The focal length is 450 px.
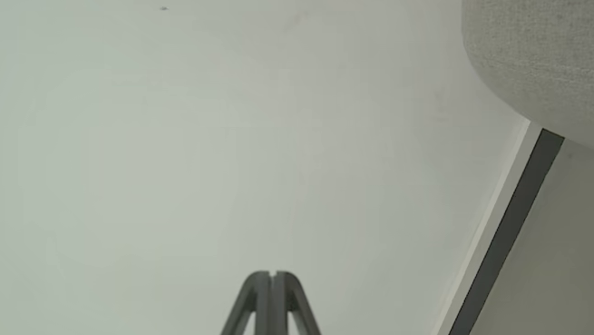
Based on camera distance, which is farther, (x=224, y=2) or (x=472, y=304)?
(x=472, y=304)

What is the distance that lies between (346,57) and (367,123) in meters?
0.093

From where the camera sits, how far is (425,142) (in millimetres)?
671

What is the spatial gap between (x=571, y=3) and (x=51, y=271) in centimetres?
71.2

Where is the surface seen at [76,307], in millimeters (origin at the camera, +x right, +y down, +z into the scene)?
(-365, 225, 678)

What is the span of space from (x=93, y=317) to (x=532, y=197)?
73.6 cm

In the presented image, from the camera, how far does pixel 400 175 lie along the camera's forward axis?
2.233ft

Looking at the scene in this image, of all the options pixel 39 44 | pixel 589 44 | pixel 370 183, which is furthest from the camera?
pixel 370 183

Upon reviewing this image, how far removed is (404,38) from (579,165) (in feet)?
1.056

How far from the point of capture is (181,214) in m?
0.657

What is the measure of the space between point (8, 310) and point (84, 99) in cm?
37.8

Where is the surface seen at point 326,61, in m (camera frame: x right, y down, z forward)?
(0.037, -0.137, 0.626)

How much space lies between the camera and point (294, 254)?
27.35 inches

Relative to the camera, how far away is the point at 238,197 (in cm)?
66.0

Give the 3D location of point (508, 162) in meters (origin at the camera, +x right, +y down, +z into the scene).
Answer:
(0.319, -0.005, 0.697)

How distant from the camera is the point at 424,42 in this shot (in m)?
0.635

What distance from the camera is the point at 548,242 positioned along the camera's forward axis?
0.688 m

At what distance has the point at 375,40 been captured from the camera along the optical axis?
62.6 centimetres

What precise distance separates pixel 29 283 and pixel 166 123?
34.7 centimetres

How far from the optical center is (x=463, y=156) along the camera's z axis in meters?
0.685

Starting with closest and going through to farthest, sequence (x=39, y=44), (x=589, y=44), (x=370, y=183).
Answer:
(x=589, y=44)
(x=39, y=44)
(x=370, y=183)

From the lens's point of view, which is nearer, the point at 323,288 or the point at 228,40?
the point at 228,40
